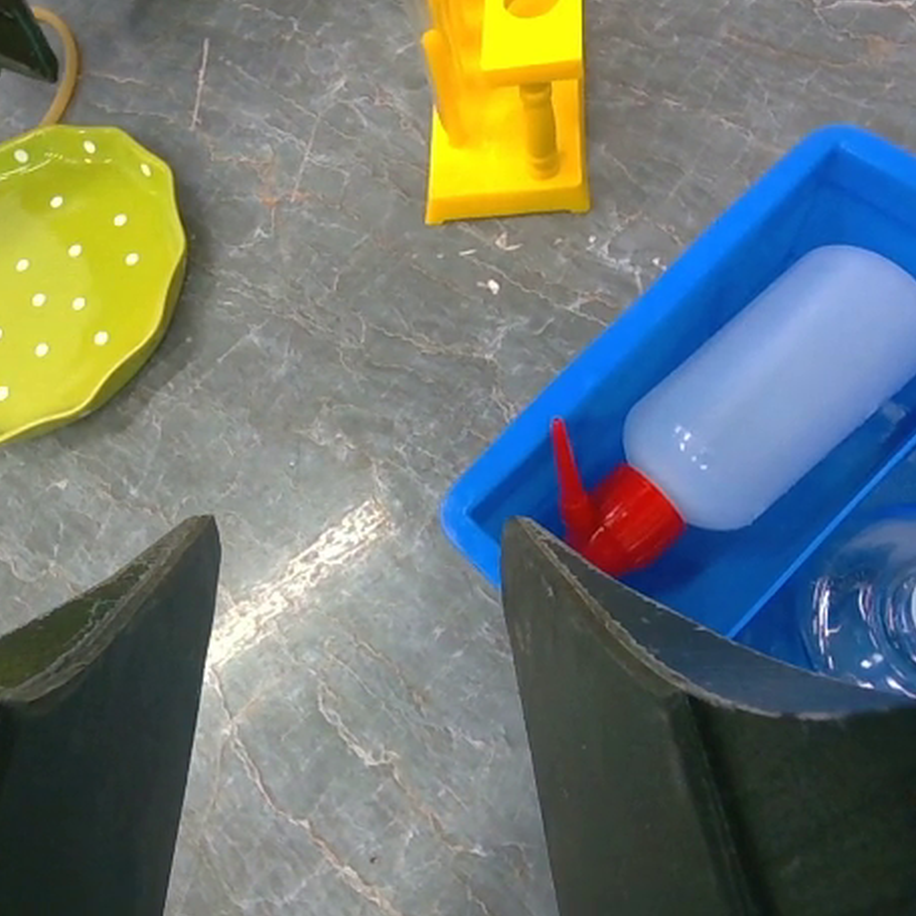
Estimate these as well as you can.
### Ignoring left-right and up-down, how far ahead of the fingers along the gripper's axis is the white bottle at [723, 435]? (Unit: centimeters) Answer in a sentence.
The axial distance from the jaws to the white bottle at [723, 435] is 9.4 cm.

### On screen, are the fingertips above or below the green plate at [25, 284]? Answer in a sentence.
The fingertips appear below the green plate at [25, 284] in the photo.

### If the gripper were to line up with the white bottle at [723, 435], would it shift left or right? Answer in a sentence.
From the hand's current position, the white bottle at [723, 435] is to the right.

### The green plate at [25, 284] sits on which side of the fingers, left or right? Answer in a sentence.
With respect to the fingers, the green plate at [25, 284] is located on the left.

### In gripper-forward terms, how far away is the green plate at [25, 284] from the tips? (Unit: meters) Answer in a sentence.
For the fingertips to be even with the green plate at [25, 284], the arm must advance 0.265 m.

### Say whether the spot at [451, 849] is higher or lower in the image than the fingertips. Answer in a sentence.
In the image, the spot at [451, 849] appears lower than the fingertips.

